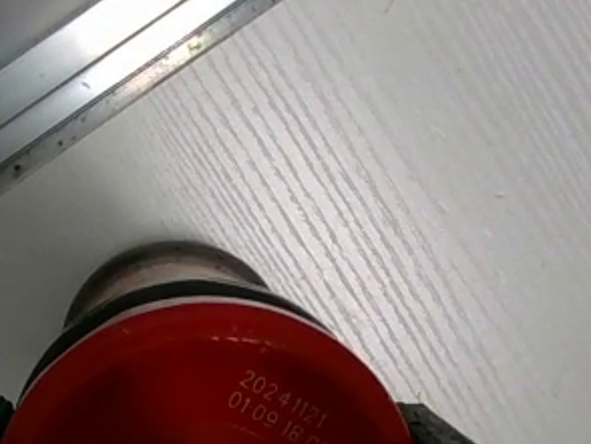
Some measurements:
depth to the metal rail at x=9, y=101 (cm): 23.4
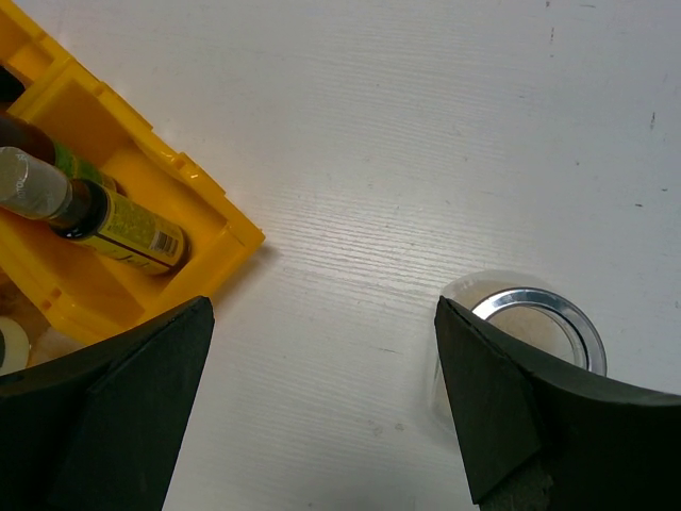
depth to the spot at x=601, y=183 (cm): 30.7
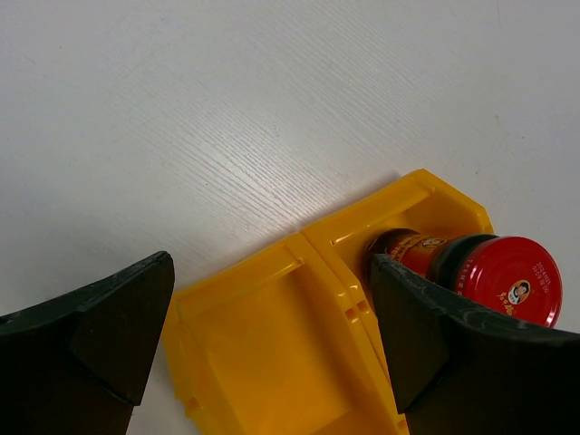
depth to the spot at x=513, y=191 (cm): 35.6
